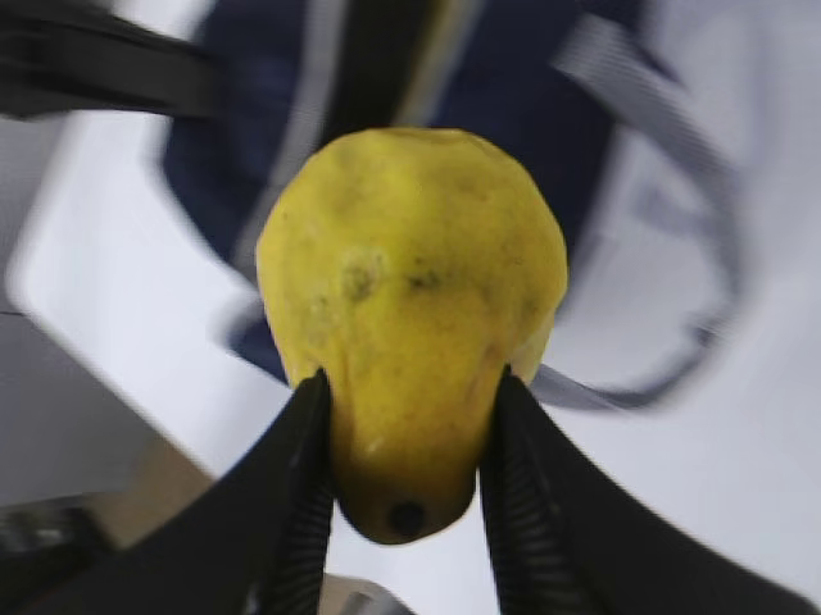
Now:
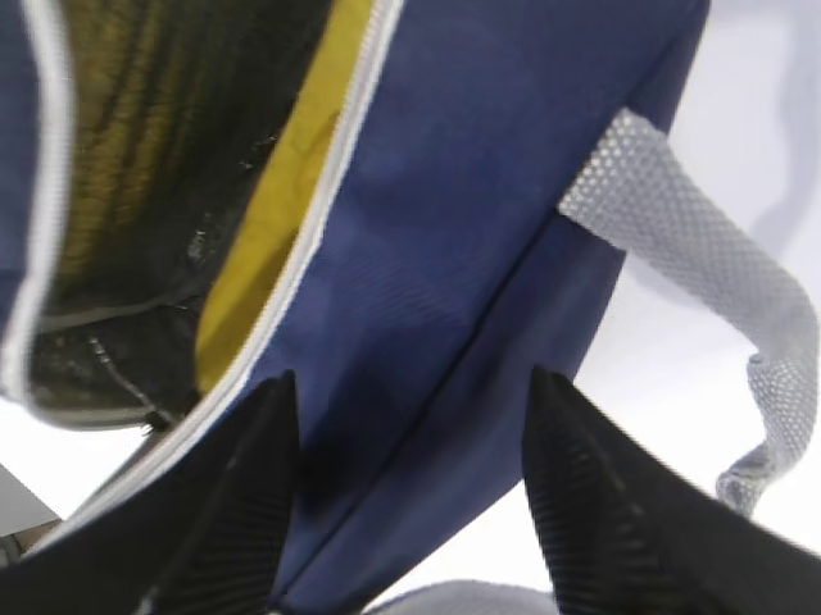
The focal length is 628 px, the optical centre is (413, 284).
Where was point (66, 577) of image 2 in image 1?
on the gripper
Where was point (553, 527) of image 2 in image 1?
on the gripper
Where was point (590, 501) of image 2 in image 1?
on the gripper
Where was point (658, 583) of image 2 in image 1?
on the gripper
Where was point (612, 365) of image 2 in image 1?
[647, 321]
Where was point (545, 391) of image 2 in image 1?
on the gripper
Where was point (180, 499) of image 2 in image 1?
on the gripper
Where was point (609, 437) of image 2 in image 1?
on the gripper
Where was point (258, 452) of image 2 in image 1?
on the gripper
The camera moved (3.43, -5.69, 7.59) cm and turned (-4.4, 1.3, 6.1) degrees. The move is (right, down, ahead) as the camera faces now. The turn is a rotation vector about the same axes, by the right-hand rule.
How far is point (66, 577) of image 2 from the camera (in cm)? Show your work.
Same point in image 1: it moves with the camera, so can't triangulate
Depth ≈ 6.1 cm
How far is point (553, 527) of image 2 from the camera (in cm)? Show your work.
Same point in image 1: it moves with the camera, so can't triangulate
Depth ≈ 10.2 cm
